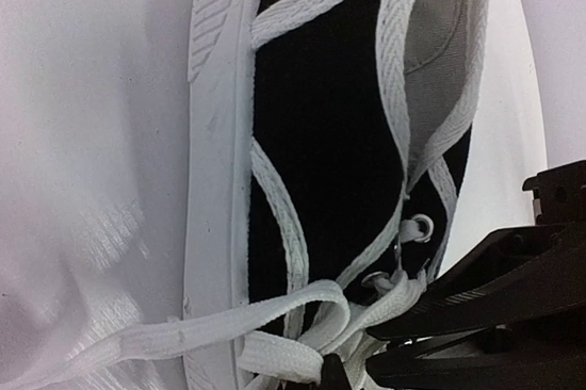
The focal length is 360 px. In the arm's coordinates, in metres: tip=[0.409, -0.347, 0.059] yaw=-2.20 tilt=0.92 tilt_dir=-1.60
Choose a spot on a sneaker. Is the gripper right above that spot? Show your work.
Sneaker: at (319, 148)
Spot straight below the gripper: (223, 326)
Offset right in the picture ≈ -0.008 m, ignoring height (the point only appears right of the landing spot because of the viewpoint)
Offset up in the picture ≈ 0.061 m
Picture right, in the arm's axes = (cos(yaw), sin(yaw)) = (cos(-2.20), sin(-2.20)) = (-0.589, -0.808)
Picture up, in the arm's axes = (-sin(yaw), cos(yaw)) = (0.808, -0.589)
Move = offset right * picture right + offset up * picture up = -0.008 * (-0.589, -0.808) + 0.061 * (0.808, -0.589) = (0.054, -0.029) m
Goal = tip + move = (0.409, -0.347) + (0.054, -0.029) = (0.463, -0.376) m
Distance to move = sqrt(0.054^2 + (-0.029)^2) = 0.061 m
Lined up (within 0.02 m)? 0.061 >= 0.02, so no
